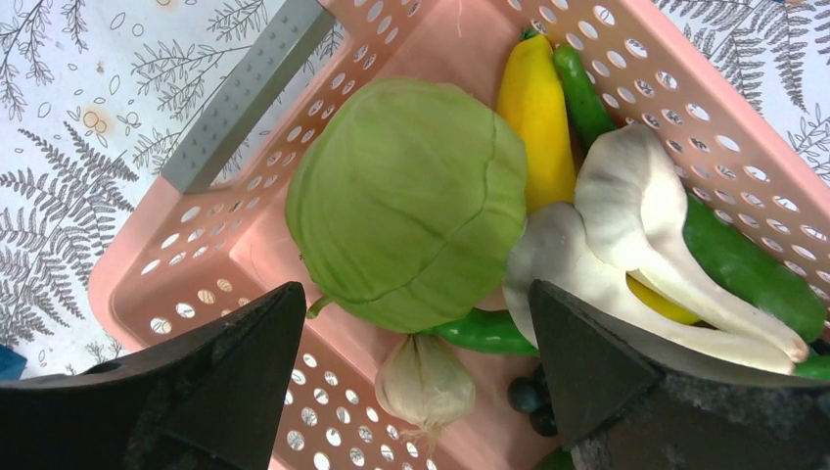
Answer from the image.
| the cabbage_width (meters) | 0.08 |
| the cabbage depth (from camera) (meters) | 0.13 |
